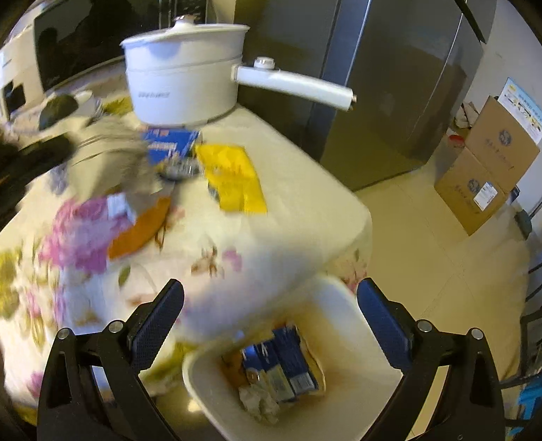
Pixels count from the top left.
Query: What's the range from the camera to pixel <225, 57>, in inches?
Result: 10.6 in.
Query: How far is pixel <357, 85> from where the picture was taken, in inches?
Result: 12.8 in.
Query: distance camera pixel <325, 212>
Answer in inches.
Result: 10.3 in.
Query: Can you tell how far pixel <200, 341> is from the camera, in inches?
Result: 6.3 in.
